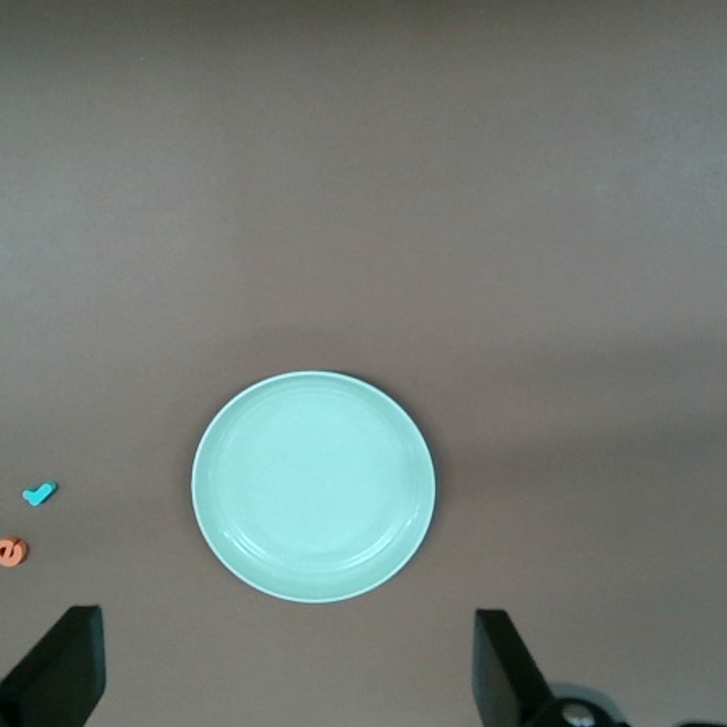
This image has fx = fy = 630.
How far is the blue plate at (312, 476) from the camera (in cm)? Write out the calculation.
Real span ≈ 19.7 cm
Edges: (193, 487), (434, 487)
Span in the image = 434 − 193 = 241 px
Distance = focal length × real span / span in the image = 630 × 19.7 / 241 = 51.5 cm
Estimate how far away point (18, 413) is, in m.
0.533
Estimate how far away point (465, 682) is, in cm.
57.2
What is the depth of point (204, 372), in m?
0.522
